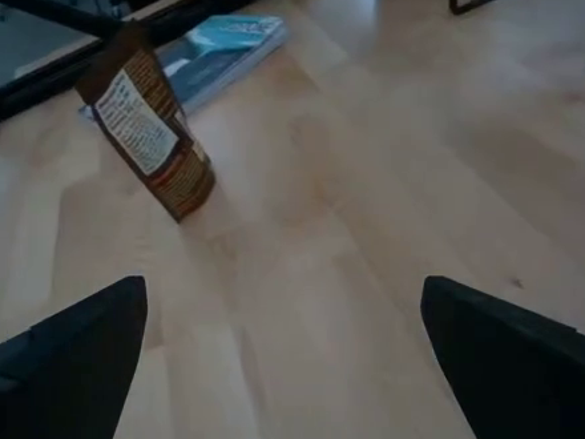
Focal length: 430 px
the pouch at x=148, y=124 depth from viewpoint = 281 mm
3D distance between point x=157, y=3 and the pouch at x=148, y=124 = 471 mm
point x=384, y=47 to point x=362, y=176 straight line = 167 mm
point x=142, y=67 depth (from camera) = 277 mm
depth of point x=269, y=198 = 311 mm
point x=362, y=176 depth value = 302 mm
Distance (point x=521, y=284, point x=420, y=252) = 51 mm
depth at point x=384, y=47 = 404 mm
